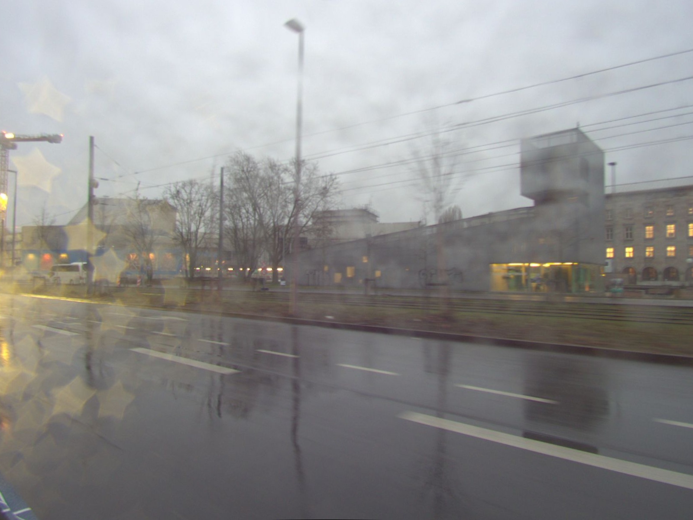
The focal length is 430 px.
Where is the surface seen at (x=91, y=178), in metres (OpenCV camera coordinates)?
(-16.31, -5.03, 26.96)

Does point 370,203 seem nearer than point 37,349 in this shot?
No

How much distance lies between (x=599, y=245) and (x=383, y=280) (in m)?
21.2

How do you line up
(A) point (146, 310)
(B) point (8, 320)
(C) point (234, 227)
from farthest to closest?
1. (C) point (234, 227)
2. (A) point (146, 310)
3. (B) point (8, 320)

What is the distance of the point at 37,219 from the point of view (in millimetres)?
28830

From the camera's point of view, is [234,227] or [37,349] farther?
[234,227]

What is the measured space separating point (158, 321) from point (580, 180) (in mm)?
35385

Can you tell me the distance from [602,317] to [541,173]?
28555 millimetres

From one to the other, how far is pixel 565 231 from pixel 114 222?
111 ft

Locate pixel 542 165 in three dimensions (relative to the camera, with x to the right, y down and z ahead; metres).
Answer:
(16.99, -7.95, 38.26)

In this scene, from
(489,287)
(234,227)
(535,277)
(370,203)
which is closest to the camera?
(370,203)

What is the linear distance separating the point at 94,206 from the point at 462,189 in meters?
24.6

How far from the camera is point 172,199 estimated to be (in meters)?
66.5

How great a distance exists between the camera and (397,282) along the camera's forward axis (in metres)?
47.8

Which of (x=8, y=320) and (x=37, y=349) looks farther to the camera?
(x=8, y=320)

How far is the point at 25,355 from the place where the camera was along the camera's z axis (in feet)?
25.3

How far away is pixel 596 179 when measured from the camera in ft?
134

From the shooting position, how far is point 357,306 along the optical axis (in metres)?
17.9

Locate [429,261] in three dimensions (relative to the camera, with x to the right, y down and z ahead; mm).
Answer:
(8631, 108, 45249)

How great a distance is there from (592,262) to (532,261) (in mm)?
5320

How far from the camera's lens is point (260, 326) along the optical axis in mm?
11716

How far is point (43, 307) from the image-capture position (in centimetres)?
2879

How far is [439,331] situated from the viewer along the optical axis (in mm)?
9588
